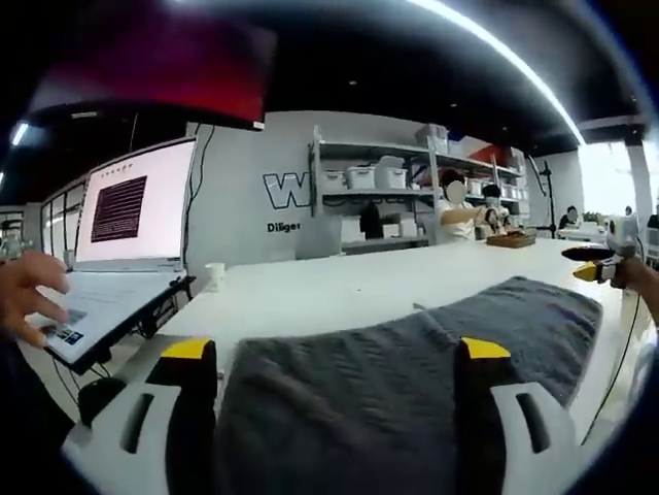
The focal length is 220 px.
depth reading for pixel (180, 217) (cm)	29
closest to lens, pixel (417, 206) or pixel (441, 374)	pixel (441, 374)
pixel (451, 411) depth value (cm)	15
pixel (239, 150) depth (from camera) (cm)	254
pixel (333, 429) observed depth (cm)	15
